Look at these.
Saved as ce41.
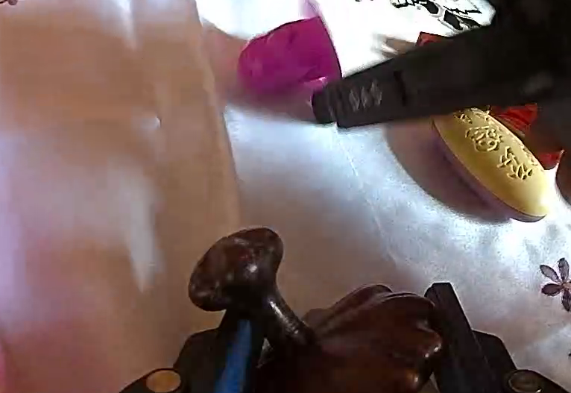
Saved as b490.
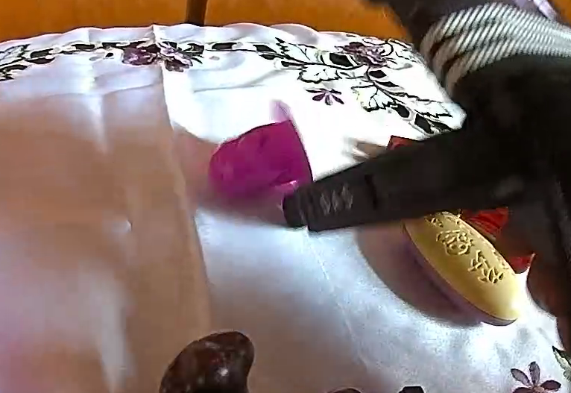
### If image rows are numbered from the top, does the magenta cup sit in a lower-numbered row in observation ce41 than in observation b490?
Yes.

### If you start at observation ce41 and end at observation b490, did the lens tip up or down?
Up.

